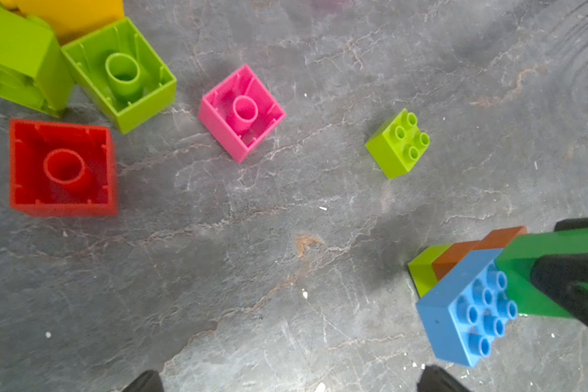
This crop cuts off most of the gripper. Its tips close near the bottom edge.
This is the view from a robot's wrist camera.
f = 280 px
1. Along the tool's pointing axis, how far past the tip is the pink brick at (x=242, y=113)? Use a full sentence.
Projected onto the approach axis, the distance from the fingertips to the pink brick at (x=242, y=113) comes to 10.0 centimetres.
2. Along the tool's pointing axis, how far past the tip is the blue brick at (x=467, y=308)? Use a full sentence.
Projected onto the approach axis, the distance from the fingertips to the blue brick at (x=467, y=308) comes to 4.3 centimetres.
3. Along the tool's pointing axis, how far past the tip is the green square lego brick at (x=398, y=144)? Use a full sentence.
Projected onto the approach axis, the distance from the fingertips to the green square lego brick at (x=398, y=144) comes to 13.2 centimetres.
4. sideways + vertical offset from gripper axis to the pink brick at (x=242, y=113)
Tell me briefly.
You'd move 2.5 centimetres left and 7.1 centimetres up.
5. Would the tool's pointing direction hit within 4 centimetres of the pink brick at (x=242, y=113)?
nope
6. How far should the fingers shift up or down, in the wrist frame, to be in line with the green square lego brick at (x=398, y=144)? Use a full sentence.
Aligning the fingers with the green square lego brick at (x=398, y=144), as seen in the wrist camera, takes a vertical move of 4.8 centimetres up.
